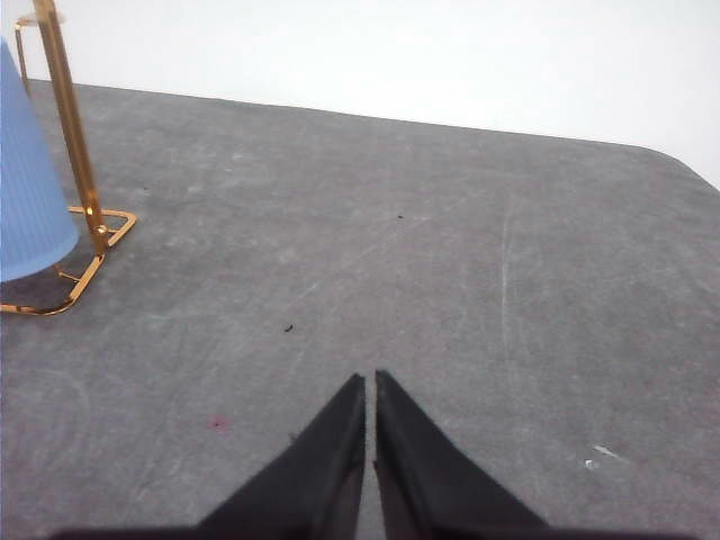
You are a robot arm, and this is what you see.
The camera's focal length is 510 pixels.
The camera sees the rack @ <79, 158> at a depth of 31.1 cm.
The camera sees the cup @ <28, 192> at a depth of 25.6 cm.
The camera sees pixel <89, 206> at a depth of 33.1 cm.
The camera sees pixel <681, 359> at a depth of 33.0 cm.
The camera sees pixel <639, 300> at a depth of 38.2 cm.
